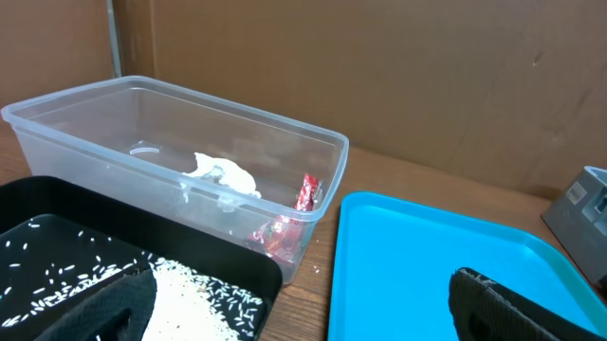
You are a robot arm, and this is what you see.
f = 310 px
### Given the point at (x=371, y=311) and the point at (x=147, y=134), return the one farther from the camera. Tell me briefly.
The point at (x=147, y=134) is further away.

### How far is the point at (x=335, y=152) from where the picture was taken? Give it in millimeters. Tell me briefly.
That's 382mm.

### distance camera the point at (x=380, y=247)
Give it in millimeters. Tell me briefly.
Around 371mm.

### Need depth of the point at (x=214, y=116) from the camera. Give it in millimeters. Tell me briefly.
Somewhere near 418mm.

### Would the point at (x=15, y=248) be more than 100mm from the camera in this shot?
Yep.

